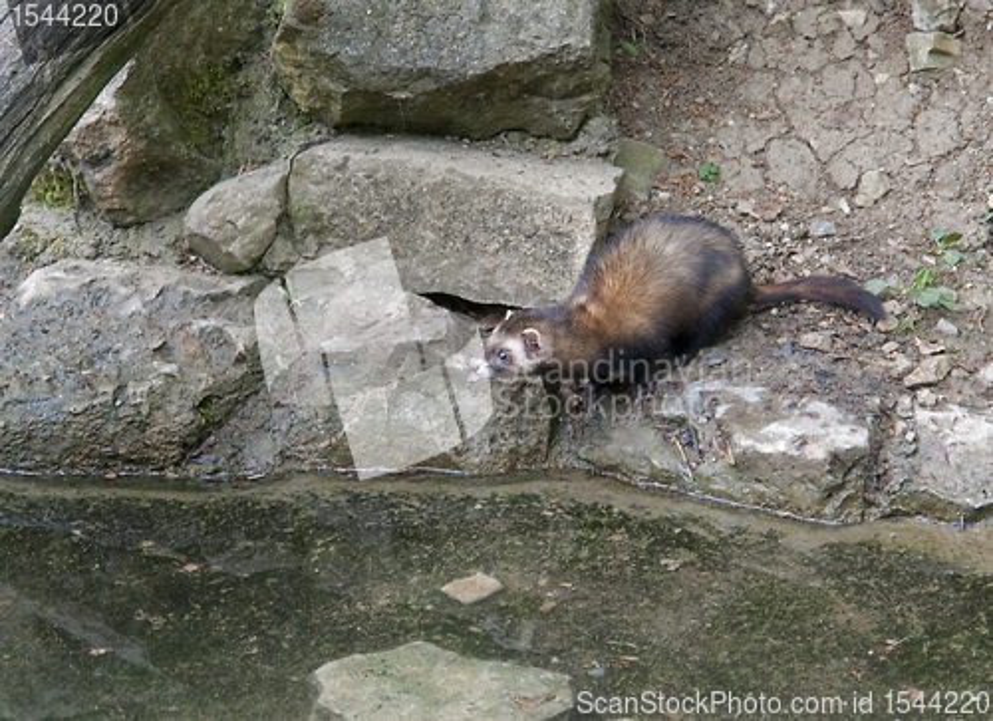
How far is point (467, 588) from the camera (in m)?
3.426
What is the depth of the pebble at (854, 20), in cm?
505.1
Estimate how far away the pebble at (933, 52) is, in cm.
490.6
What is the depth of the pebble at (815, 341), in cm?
424.6
